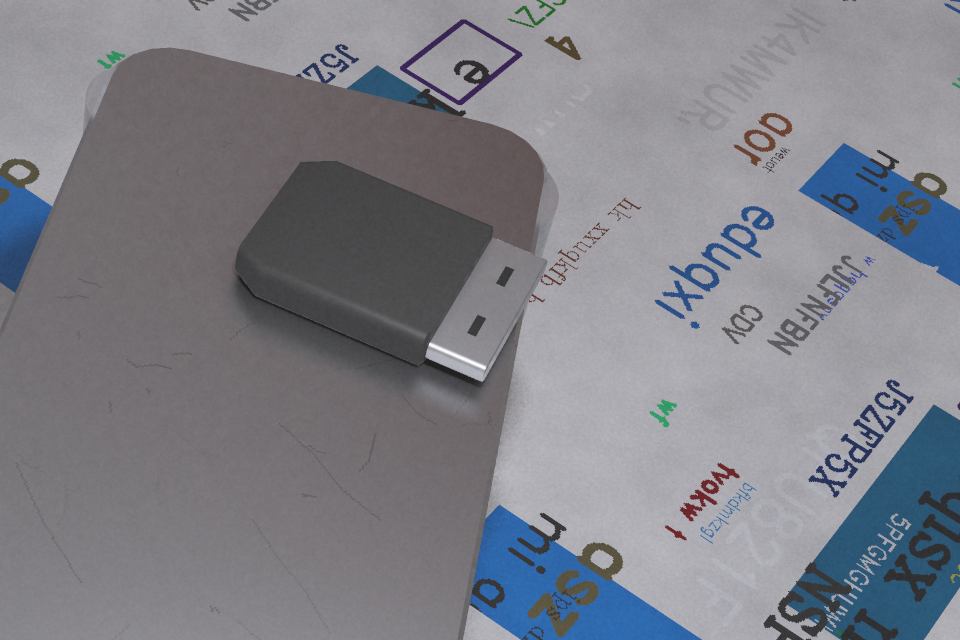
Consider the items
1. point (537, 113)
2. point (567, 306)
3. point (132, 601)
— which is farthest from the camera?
point (537, 113)

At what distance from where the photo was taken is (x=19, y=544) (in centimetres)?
36.2

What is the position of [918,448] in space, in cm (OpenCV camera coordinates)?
(13.1, 3.8, 64.9)

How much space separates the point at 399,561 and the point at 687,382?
28.6 centimetres

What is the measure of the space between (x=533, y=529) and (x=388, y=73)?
0.625ft

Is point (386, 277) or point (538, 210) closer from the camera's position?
point (386, 277)

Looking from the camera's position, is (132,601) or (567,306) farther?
(567,306)

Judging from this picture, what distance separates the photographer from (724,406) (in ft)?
2.117

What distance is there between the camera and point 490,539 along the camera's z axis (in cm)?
59.4

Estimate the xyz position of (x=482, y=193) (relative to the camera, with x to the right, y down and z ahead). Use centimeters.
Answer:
(0.1, -2.6, 44.3)

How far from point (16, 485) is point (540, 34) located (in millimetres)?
413

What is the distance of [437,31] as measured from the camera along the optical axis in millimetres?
740

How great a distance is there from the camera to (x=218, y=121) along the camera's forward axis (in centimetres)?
44.2

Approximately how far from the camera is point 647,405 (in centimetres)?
64.0

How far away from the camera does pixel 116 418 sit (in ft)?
1.260

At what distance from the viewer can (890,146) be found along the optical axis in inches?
29.31

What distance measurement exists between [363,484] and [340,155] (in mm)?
86

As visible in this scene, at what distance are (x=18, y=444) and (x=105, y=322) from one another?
3.3cm

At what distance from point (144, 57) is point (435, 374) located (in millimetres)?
100

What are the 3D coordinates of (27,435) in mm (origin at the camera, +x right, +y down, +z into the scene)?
(-79, 20, 378)

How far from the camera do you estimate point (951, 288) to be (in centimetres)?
70.1

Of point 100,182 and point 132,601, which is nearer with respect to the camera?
point 132,601

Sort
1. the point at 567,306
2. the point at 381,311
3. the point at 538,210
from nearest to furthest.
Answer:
the point at 381,311, the point at 538,210, the point at 567,306
